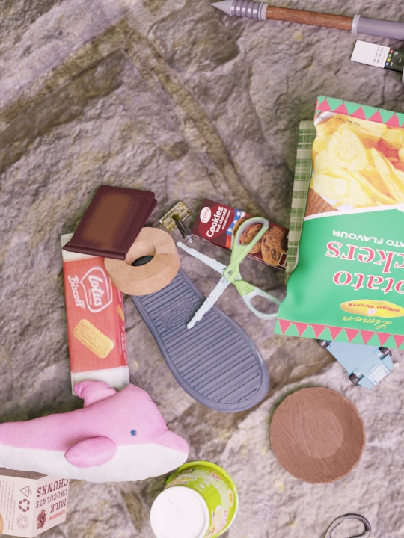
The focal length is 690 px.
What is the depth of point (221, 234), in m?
0.882
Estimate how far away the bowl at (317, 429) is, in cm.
84.9
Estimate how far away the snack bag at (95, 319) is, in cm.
92.6
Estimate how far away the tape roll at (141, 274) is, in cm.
88.9
